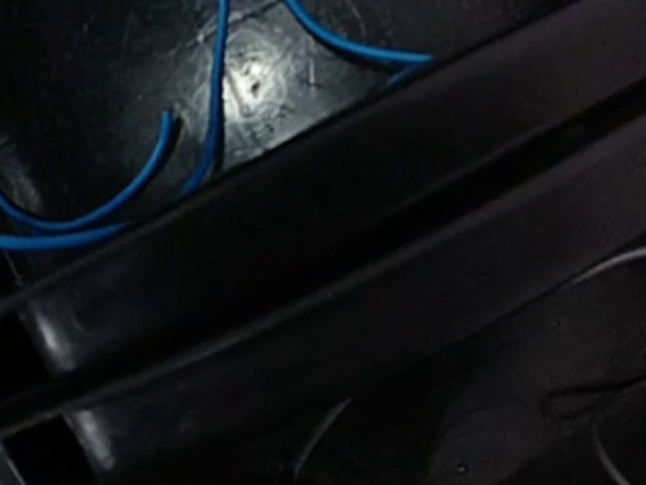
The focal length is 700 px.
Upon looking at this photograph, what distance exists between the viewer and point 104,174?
128 mm

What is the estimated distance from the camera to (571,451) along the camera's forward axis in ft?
0.447

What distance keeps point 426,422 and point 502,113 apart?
92mm

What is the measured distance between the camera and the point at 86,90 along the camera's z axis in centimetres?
12.6

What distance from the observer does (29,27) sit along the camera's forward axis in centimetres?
12.5

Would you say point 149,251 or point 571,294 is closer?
point 149,251

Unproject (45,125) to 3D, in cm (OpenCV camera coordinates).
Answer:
(-5.4, -2.2, 12.7)

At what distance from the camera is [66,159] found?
0.128m

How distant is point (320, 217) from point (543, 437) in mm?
102

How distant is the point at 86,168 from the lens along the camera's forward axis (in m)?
0.128

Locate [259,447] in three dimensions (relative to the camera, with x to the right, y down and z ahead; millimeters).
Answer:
(-12, 41, 134)

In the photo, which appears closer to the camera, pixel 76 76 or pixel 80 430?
pixel 80 430

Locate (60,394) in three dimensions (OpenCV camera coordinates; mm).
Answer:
(-22, 13, 54)

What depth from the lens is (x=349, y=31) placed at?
12.6cm

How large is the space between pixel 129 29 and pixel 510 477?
11.8 cm

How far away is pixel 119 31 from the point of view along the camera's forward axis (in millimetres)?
125

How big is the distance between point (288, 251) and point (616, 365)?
0.105 meters

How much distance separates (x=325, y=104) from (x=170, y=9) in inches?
1.38

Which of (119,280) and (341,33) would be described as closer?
(119,280)

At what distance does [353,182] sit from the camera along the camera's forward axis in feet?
0.179
